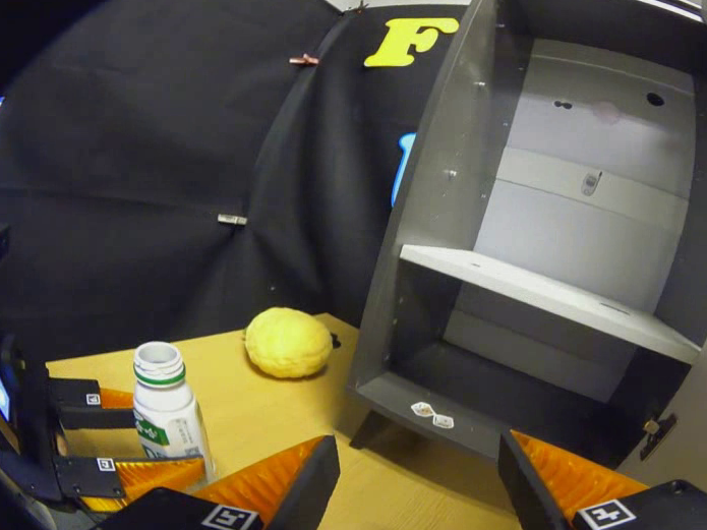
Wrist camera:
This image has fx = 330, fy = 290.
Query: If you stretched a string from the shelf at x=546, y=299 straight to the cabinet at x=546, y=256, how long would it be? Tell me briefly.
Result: Roughly 25.6 centimeters in a straight line.
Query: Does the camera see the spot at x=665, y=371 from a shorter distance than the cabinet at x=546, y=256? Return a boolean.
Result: True
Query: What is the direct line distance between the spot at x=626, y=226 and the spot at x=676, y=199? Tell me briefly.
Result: Roughly 11.7 centimeters.
